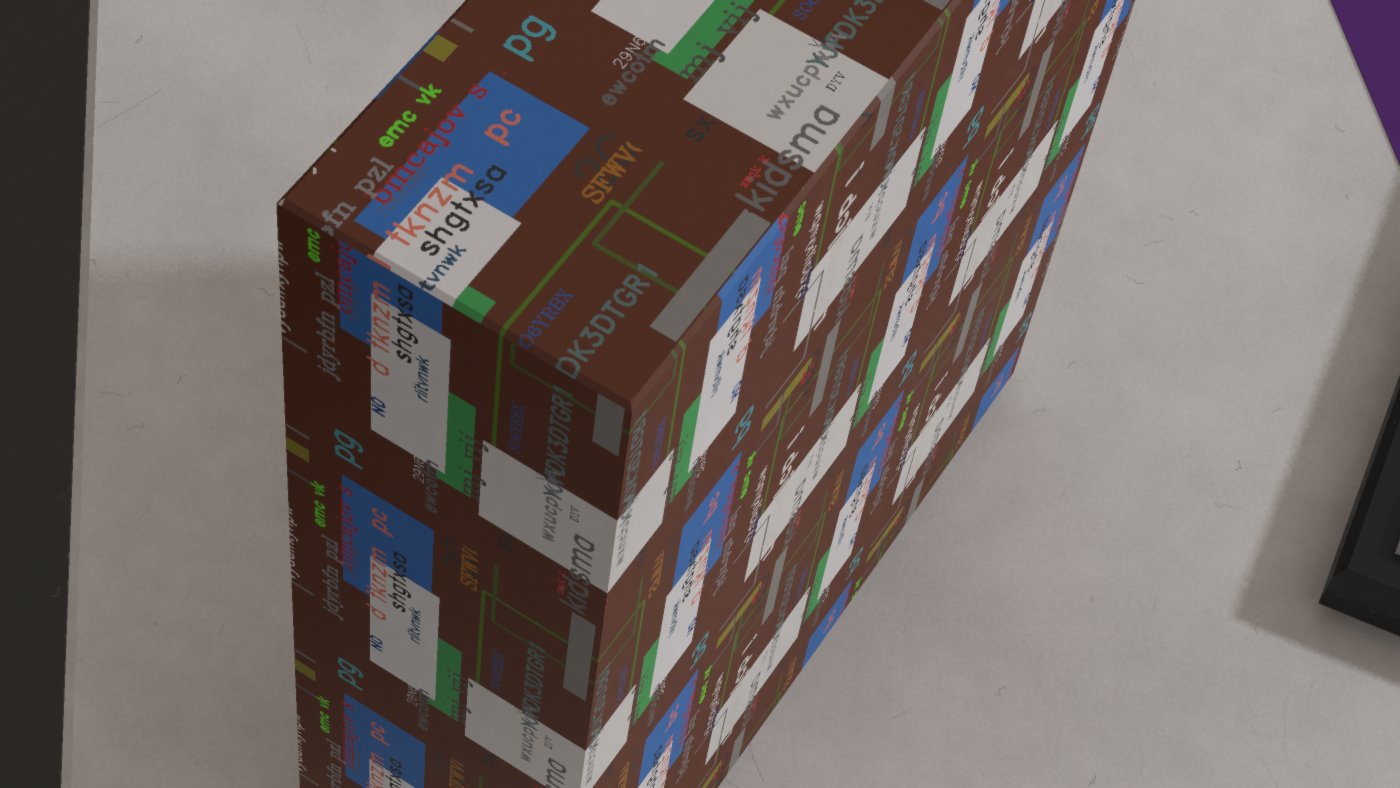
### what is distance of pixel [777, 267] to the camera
390 millimeters or so.

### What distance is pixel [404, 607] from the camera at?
That's 439 millimeters.

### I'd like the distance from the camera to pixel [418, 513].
415 millimeters.

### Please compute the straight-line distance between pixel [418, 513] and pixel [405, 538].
It comes to 9 millimeters.

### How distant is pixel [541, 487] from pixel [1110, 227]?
That's roughly 275 millimeters.

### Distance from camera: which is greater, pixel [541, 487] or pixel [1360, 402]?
That would be pixel [1360, 402].

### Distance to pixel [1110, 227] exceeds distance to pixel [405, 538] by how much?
By about 216 millimeters.

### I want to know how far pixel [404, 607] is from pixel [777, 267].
Roughly 86 millimeters in a straight line.

